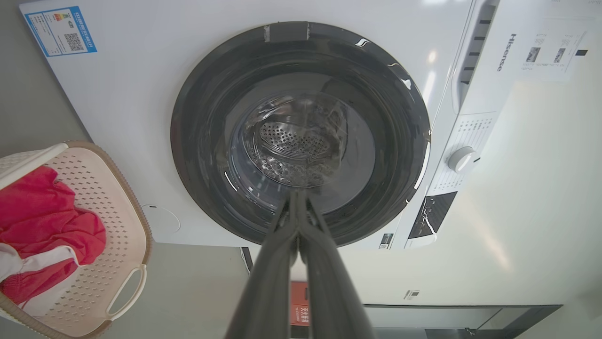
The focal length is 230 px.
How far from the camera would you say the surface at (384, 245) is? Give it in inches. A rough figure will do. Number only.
25

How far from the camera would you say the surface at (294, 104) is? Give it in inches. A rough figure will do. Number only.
18

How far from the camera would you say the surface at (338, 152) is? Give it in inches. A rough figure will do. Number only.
20

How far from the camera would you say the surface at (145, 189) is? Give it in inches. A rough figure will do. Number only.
22

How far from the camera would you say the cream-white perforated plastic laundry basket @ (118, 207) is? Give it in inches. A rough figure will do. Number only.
19

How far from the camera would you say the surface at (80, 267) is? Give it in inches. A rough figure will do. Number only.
18

